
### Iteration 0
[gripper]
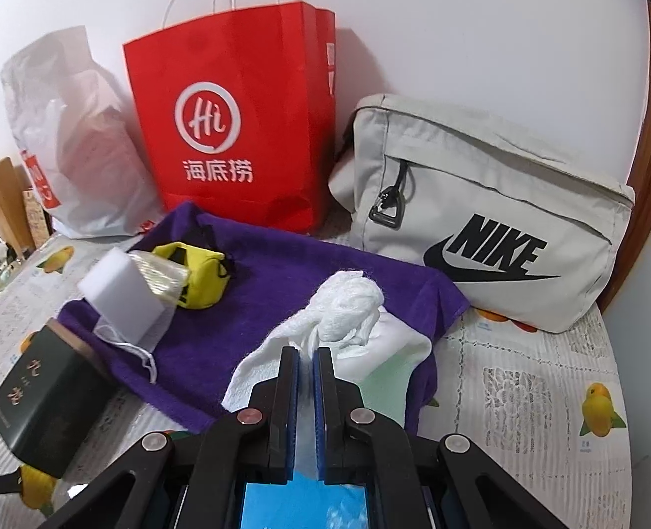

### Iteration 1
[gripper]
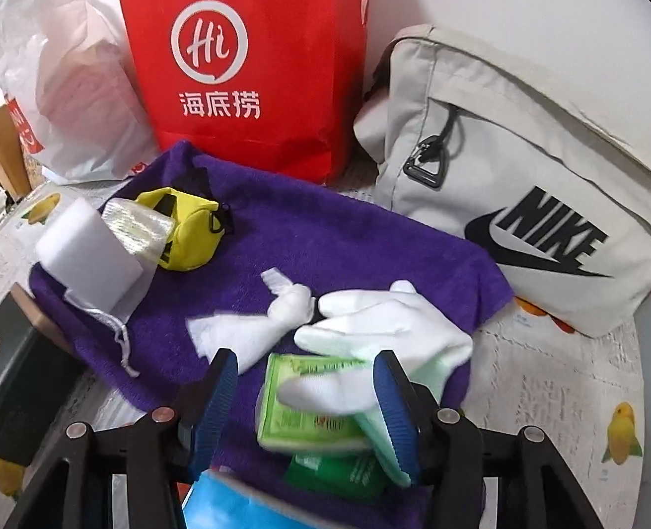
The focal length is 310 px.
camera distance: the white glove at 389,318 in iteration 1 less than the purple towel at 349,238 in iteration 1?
yes
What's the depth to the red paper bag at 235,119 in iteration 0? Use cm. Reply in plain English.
The distance between the lens and the red paper bag at 235,119 in iteration 0 is 28.3 cm.
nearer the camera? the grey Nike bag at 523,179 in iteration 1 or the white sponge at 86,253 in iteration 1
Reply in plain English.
Weighing the grey Nike bag at 523,179 in iteration 1 against the white sponge at 86,253 in iteration 1 for camera distance, the nearer is the white sponge.
